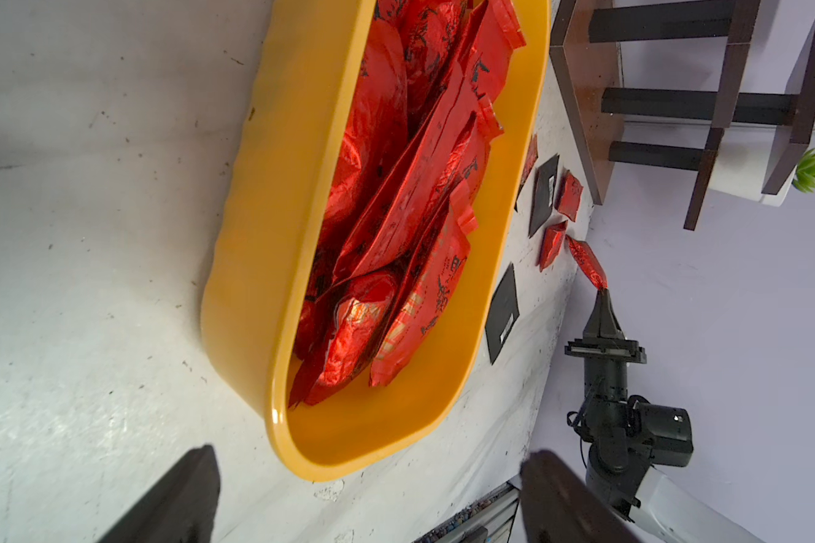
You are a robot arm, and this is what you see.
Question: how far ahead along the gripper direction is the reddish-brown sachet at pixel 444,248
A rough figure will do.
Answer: 14 centimeters

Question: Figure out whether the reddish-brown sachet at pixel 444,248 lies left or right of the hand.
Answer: Right

